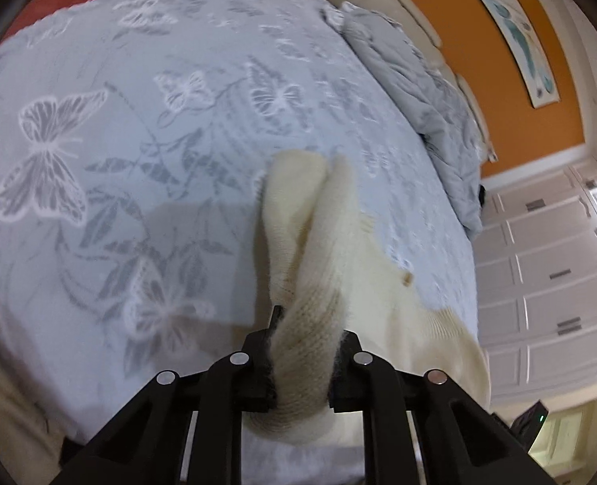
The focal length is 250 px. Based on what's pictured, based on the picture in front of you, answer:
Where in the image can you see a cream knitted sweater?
(334,245)

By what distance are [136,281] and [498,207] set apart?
278.0 centimetres

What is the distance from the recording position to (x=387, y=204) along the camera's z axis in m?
0.44

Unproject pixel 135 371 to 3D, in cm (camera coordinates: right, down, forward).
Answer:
(-10.9, 8.5, 11.9)

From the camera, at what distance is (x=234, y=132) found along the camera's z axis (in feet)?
0.75

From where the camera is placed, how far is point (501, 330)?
4.196 ft

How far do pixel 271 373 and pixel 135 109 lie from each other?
225 millimetres

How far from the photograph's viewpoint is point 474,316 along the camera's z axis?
3.061 feet

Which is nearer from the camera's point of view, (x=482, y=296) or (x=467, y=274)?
(x=467, y=274)

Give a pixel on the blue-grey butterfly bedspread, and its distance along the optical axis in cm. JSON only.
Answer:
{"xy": [115, 149], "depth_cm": 14.1}

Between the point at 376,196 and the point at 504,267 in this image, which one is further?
the point at 504,267

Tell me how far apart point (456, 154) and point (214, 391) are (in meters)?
1.45

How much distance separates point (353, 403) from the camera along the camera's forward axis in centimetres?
6.4

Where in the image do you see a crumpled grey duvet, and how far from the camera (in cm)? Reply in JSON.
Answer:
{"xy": [421, 94], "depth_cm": 93.2}

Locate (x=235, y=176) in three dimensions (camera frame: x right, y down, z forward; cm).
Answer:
(-5.8, -6.2, 21.8)

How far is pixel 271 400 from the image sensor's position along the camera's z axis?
0.07 metres

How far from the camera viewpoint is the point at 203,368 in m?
0.15

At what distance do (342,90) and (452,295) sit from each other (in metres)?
0.68

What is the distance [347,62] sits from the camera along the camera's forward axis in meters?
0.61

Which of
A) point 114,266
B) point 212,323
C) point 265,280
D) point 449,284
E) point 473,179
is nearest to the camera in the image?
point 114,266
